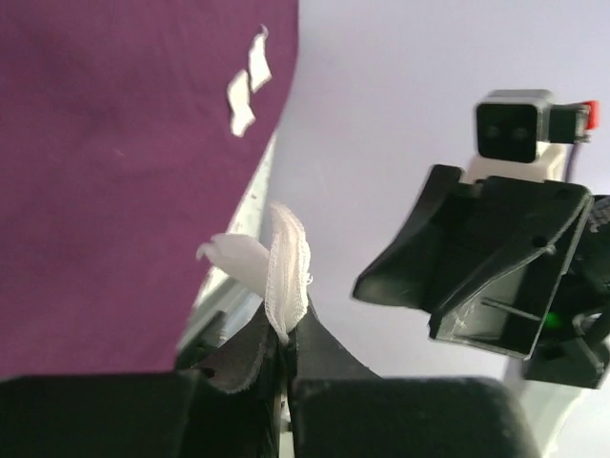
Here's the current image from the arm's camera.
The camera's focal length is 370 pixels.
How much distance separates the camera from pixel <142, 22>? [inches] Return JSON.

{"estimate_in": 10.2}

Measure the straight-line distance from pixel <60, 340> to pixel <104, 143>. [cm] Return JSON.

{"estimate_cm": 14.2}

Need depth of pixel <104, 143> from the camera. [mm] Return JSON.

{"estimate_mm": 253}

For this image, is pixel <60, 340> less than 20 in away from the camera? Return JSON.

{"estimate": true}

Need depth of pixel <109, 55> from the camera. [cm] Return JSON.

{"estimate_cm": 23.7}

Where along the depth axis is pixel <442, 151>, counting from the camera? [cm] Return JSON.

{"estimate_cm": 64.9}

